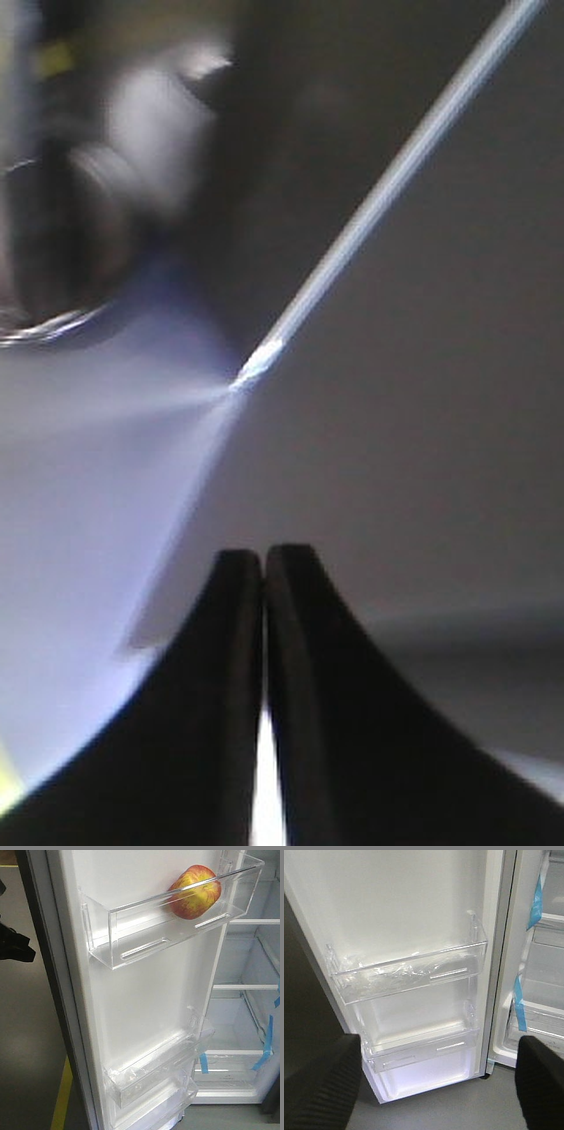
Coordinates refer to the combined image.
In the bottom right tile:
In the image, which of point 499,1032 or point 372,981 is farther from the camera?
point 499,1032

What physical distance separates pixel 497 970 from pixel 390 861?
0.36 metres

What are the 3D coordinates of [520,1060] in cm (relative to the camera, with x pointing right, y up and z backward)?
(3.3, -2.4, -10.5)

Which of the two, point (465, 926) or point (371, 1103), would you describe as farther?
point (371, 1103)

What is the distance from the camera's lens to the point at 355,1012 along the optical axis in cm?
71.6

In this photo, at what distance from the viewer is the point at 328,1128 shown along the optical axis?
8.3 centimetres

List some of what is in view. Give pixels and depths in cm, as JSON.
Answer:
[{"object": "lowest bin", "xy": [422, 1056], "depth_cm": 90.2}]

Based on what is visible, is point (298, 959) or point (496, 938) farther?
point (298, 959)

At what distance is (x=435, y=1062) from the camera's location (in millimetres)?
987

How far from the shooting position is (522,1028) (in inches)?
39.99

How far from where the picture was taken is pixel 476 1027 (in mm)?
884

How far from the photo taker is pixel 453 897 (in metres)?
0.60

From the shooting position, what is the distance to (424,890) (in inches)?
22.51

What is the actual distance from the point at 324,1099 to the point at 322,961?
0.53 meters

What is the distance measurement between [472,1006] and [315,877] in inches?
19.44

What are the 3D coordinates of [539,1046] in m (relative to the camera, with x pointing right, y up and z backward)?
(0.046, -0.023, -0.125)

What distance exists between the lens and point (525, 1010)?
3.297ft

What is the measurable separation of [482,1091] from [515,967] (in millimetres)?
514
